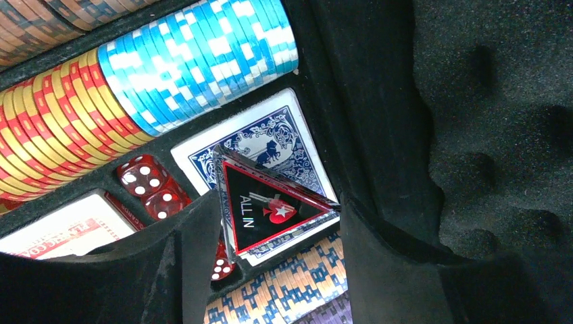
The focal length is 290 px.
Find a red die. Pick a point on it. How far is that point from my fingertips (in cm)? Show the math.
Where the fingertips would meet: pixel (280, 197), depth ≈ 14.9 cm
Red die: pixel (142, 173), depth ≈ 13.7 cm
Forward = object depth - fingertip depth = 13.7 - 14.9 = -1.2 cm
Right of the fingertips ≈ -6.4 cm
Down from the fingertips ≈ -1.2 cm
Distance = sqrt(forward^2 + right^2 + down^2) = sqrt((-1.2)^2 + (-6.4)^2 + (-1.2)^2) = 6.6 cm
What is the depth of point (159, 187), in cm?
14.3
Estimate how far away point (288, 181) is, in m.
0.15
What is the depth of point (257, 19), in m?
0.11
